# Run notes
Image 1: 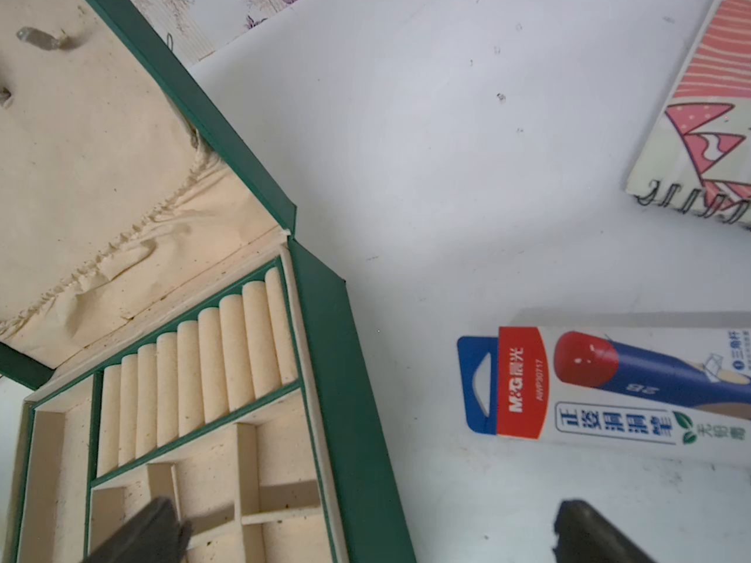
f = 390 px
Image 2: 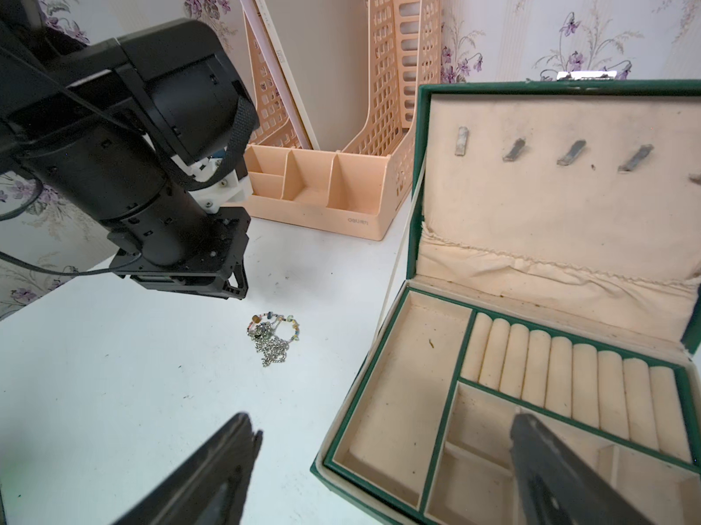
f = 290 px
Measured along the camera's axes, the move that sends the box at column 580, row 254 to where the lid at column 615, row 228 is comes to 1.5 cm right, 1.8 cm up and 1.7 cm back.
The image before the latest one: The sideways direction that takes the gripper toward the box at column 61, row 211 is left.
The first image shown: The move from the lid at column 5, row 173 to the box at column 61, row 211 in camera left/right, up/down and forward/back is 1.6 cm right, 1.4 cm down and 1.6 cm forward.
